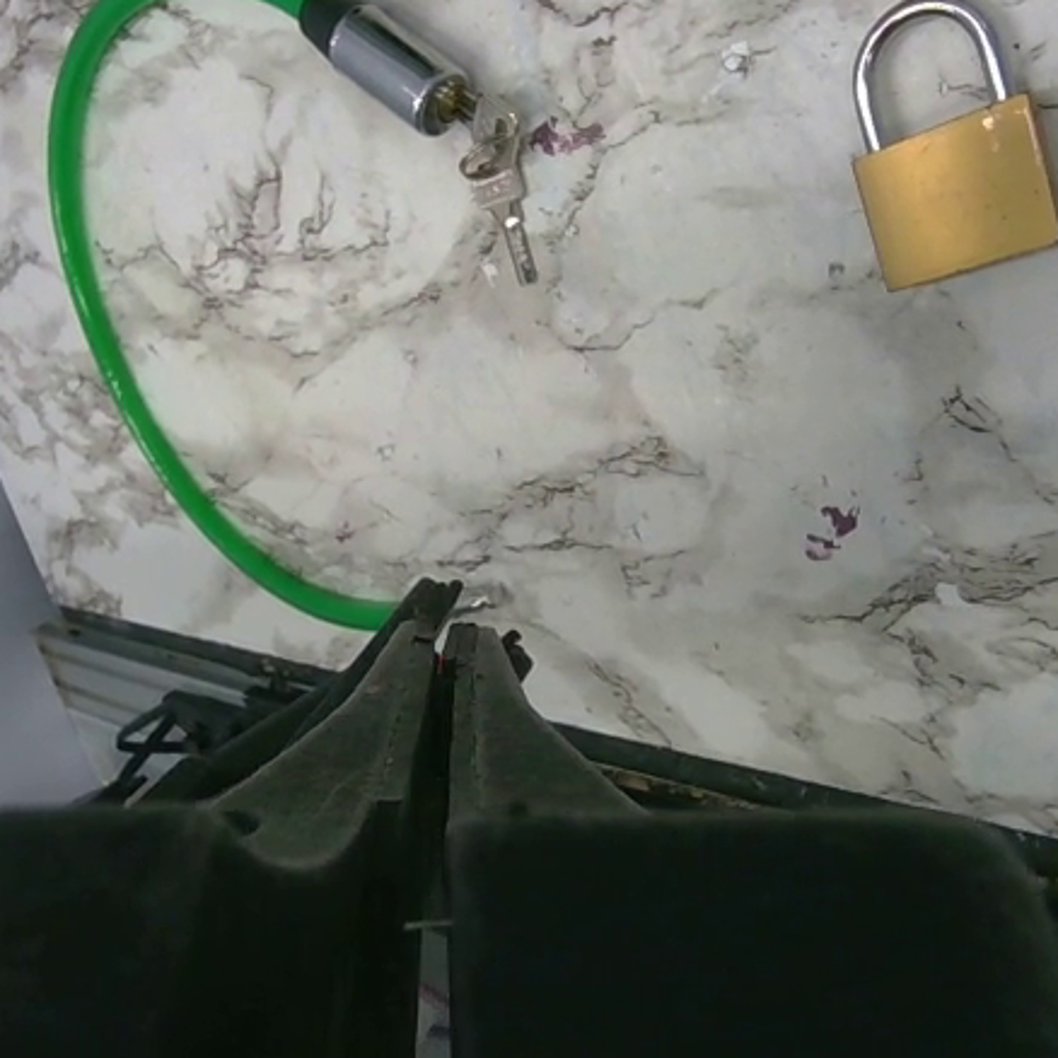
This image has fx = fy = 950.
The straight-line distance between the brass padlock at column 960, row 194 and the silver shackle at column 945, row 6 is 38 mm.
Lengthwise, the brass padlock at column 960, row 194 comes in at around 58 mm.
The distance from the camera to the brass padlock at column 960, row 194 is 196 mm.
